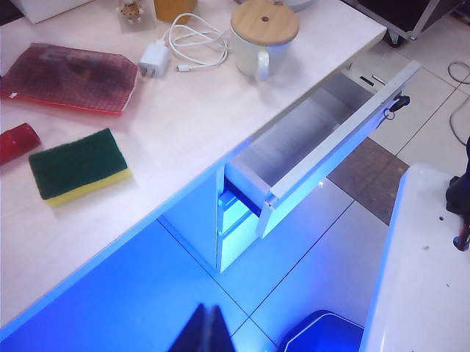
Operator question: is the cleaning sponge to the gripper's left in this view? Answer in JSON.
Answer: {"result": true}
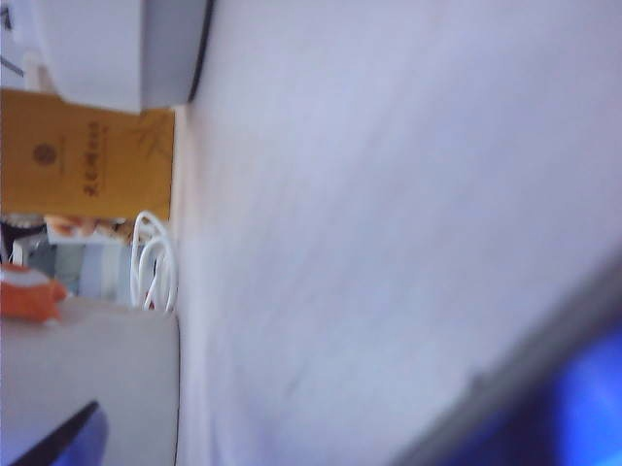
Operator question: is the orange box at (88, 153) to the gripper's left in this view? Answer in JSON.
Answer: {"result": true}
